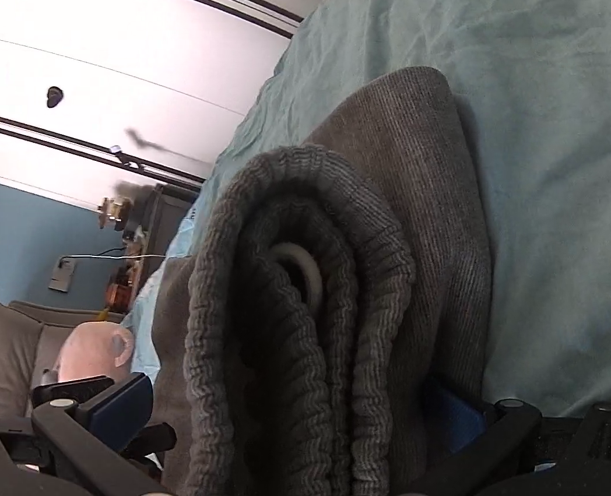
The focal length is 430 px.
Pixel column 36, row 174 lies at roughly 1.89m from the camera.
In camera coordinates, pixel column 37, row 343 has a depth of 1.46m.
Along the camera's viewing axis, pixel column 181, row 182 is 1.97m out.
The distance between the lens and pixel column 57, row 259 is 1.99m.
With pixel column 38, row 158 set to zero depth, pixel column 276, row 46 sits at -0.42m.
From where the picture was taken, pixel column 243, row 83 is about 1.51m away.
